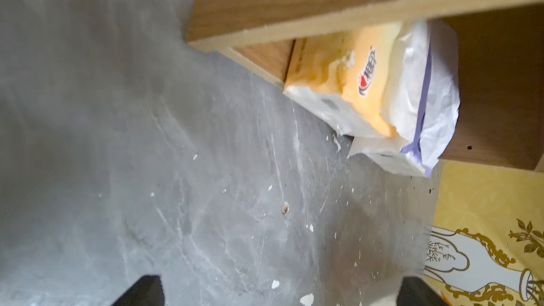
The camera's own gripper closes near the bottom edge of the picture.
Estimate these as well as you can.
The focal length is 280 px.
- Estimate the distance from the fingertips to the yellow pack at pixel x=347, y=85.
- 110 millimeters away.
